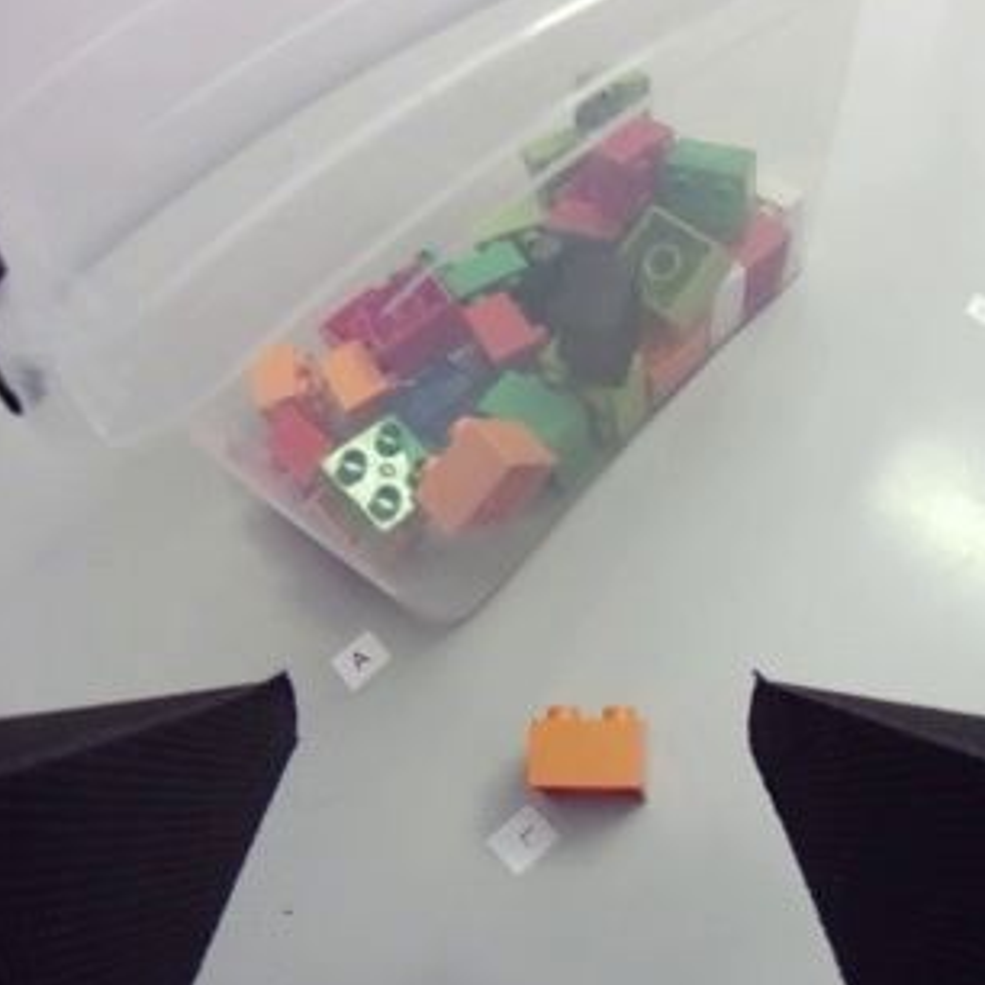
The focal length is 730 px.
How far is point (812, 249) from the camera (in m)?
0.298
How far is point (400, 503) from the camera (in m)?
0.175
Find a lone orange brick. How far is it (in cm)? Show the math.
Location: (590, 751)
Endpoints: (526, 753), (645, 753)
Size in pixels = 645 - 526 = 119 px
True size: about 3.2 cm
Distance from the camera = focal length * true size / size in pixels = 730 * 3.2 / 119 = 19.6 cm
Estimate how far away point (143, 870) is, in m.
0.063
